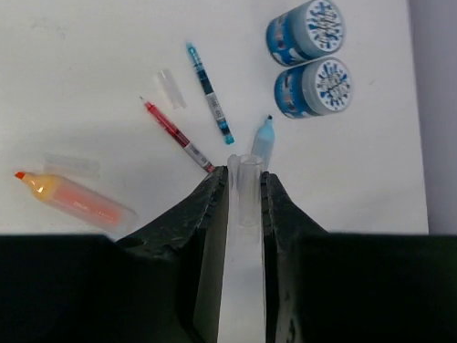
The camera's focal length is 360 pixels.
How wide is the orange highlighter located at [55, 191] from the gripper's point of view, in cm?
around 2.4 cm
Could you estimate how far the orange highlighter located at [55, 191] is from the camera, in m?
around 0.286 m
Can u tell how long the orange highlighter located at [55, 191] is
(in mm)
around 103 mm
